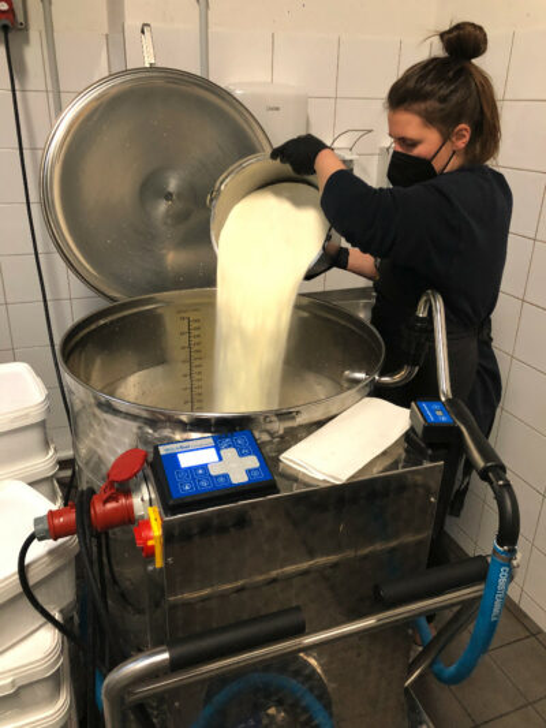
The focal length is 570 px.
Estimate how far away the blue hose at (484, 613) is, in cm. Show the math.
Edge pixels: (423, 646), (511, 558)
True size: about 15.9 cm
Size in pixels = sqrt((511 - 423)^2 + (646 - 558)^2) = 124 px
Distance from the camera = focal length * true size / size in pixels = 570 * 15.9 / 124 = 73.1 cm
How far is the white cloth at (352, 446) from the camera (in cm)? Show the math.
Edge pixels: (297, 479), (403, 407)
True size: about 18.2 cm
Size in pixels = sqrt((403 - 297)^2 + (479 - 407)^2) = 128 px
Distance from the camera = focal length * true size / size in pixels = 570 * 18.2 / 128 = 81.0 cm
